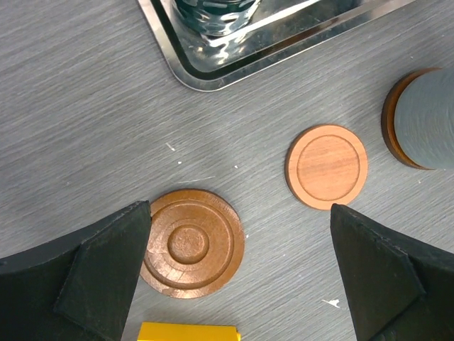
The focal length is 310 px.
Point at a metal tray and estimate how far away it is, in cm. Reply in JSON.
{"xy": [291, 25], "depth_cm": 30.6}
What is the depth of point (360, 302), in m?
0.11
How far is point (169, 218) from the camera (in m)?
0.29
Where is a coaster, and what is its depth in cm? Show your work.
Position in the image: (195, 248)
Edge pixels: (186, 297), (203, 190)
Size in pixels = √((203 − 186)² + (297 − 190)²) = 108 px
Physical size ≈ 10.9 cm
Depth = focal length × physical size ÷ size in pixels = 310 × 10.9 ÷ 108 = 31.3 cm
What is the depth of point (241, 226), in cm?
30.9
